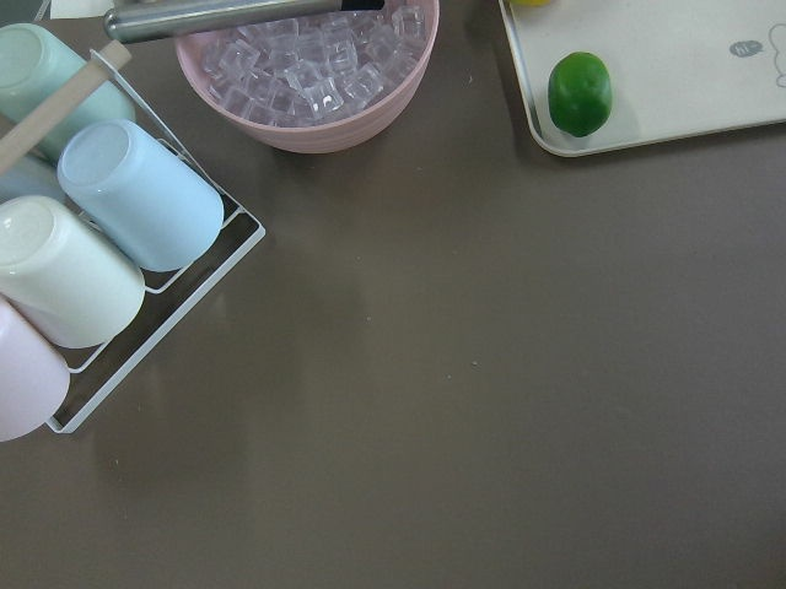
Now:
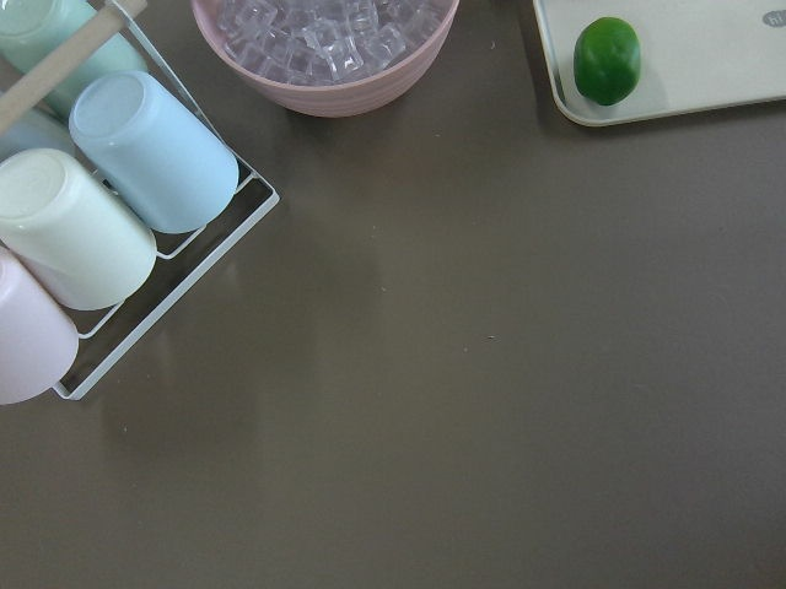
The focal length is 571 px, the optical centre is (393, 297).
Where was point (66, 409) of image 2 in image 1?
[60, 442]
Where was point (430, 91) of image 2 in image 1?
[410, 125]
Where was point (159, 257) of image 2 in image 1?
[148, 292]
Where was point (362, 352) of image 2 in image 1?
[348, 381]
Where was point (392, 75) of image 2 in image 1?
[371, 114]
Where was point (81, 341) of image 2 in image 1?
[73, 376]
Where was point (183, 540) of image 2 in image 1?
[175, 570]
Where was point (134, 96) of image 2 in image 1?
[120, 144]
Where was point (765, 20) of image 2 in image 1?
[732, 50]
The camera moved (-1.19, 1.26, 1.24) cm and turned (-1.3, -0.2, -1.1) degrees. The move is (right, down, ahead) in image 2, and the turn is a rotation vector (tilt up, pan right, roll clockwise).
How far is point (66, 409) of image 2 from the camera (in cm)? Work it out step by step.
Same point in image 1: (60, 442)
Lens distortion: small
Corrected for the turn = (60, 442) rotated by (1.3, 0.2, 1.1) degrees = (62, 422)
Shift in y = 422 - 409 = 13 px
Pixels from centre = 422 - 297 = 125 px
Depth = (focal length * move down - pixels from centre * move ahead) / shift = (571 * 1.26 - 125 * 1.24) / 13 = (719.46 - 155) / 13 = 564.46 / 13 = 43.4 cm
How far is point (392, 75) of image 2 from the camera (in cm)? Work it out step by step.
Same point in image 1: (371, 114)
Lens distortion: small
Corrected for the turn = (371, 114) rotated by (1.3, 0.2, 1.1) degrees = (377, 99)
Shift in y = 99 - 75 = 24 px
Pixels from centre = 99 - 297 = -198 px
Depth = (focal length * move down - pixels from centre * move ahead) / shift = (571 * 1.26 - (-198) * 1.24) / 24 = (719.46 - (-245.52)) / 24 = 964.98 / 24 = 40.2 cm
